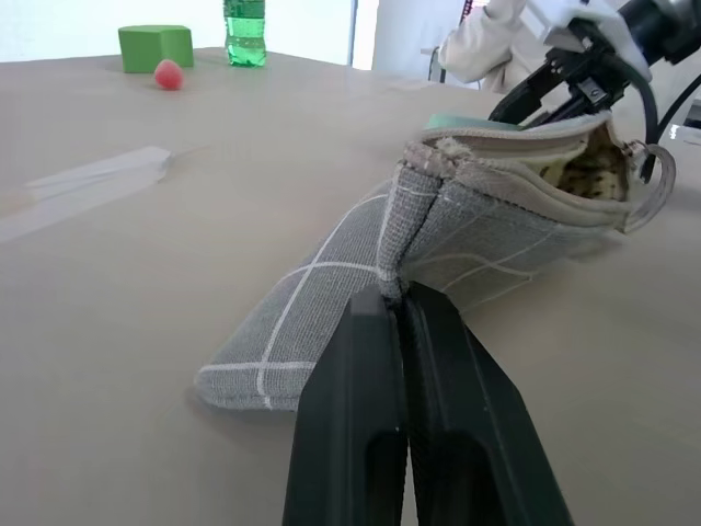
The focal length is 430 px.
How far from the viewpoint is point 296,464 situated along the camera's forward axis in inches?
2.33

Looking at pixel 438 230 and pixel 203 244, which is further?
pixel 203 244

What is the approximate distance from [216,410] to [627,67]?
0.29 m

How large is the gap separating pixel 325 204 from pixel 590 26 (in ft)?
0.60

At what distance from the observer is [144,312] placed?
0.17 m

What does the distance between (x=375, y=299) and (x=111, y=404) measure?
0.10 metres

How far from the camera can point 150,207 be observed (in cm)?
25.4

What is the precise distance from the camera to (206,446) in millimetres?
125

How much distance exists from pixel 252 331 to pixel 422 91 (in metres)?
0.60

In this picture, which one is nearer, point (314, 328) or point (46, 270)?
point (314, 328)

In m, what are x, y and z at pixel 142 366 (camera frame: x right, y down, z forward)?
(-0.073, 0.035, 0.150)

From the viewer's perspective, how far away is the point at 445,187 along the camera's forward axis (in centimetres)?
7.2

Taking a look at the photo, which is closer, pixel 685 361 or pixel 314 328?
pixel 314 328

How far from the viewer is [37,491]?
113 millimetres

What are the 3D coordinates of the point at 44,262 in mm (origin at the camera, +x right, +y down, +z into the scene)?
(-145, -2, 201)

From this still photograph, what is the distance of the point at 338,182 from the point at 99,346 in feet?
0.62

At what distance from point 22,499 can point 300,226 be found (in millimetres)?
168

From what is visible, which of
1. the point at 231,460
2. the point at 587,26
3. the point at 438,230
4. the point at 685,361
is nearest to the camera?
the point at 438,230

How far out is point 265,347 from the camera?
0.13 m

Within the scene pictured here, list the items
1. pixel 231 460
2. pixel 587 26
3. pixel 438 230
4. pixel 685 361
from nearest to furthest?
pixel 438 230, pixel 231 460, pixel 685 361, pixel 587 26

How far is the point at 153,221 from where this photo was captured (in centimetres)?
24.1

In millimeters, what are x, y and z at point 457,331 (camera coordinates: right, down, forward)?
(18, 11, 72)

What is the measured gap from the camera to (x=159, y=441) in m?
0.13
